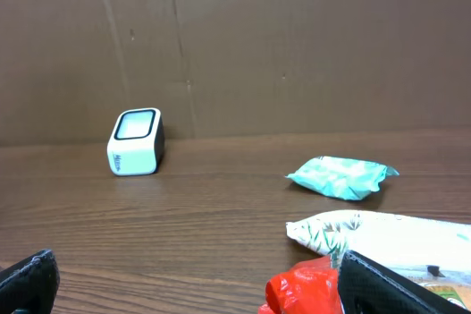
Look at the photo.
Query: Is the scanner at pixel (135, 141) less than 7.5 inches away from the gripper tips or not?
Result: Nope
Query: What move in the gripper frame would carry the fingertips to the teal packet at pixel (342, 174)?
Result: 7.9 inches right / 4.5 inches down / 11.2 inches forward
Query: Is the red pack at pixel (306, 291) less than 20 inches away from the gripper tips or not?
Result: Yep
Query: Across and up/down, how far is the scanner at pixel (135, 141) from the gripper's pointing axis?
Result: 4.4 inches left / 4.5 inches down
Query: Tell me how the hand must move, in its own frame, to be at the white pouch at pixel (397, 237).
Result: 7.1 inches right / 4.0 inches down / 5.4 inches forward
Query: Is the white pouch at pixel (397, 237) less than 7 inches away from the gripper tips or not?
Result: Nope
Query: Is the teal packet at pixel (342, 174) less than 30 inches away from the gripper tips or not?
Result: Yep
